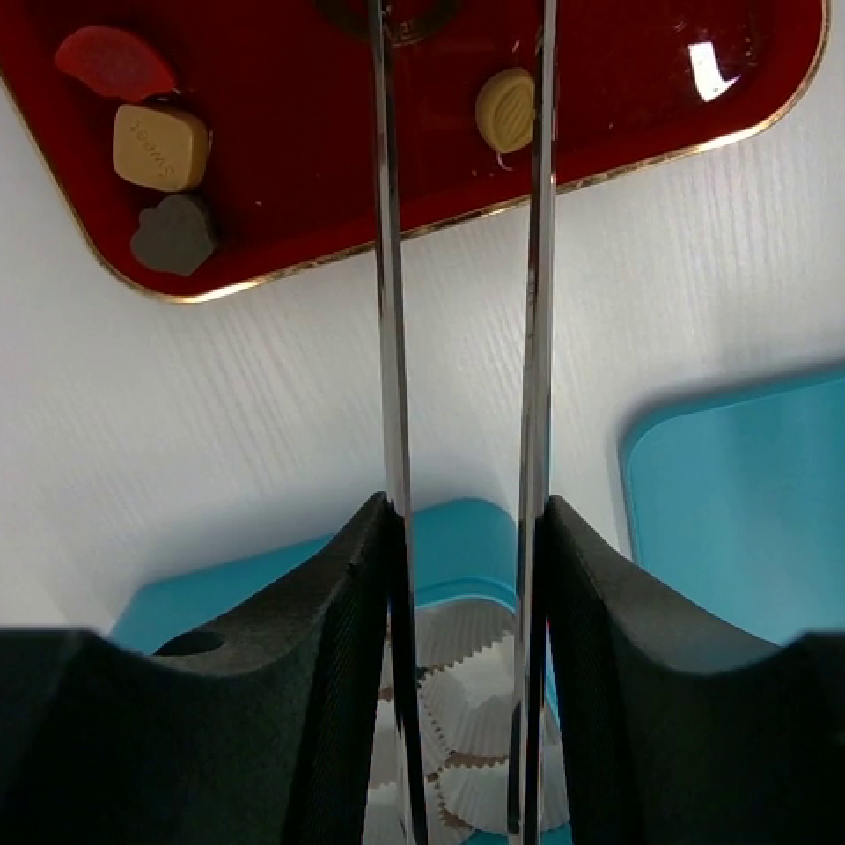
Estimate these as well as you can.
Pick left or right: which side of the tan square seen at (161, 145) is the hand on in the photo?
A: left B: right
B
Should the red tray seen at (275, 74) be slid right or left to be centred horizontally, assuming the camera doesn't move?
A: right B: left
A
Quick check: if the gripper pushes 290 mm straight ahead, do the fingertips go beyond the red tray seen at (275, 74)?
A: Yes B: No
A
